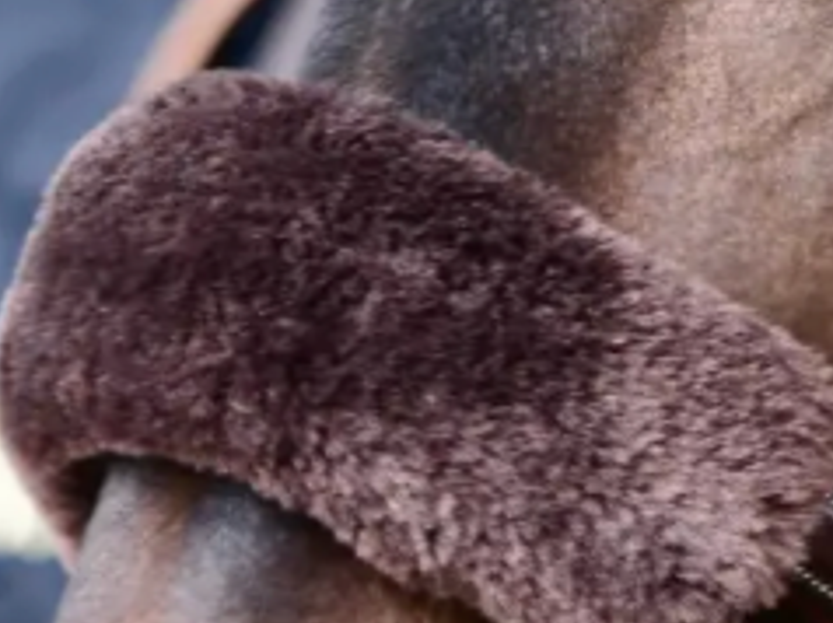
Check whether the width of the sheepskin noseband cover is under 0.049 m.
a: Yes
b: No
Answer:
b
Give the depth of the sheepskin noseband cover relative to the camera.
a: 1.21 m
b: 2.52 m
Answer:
a
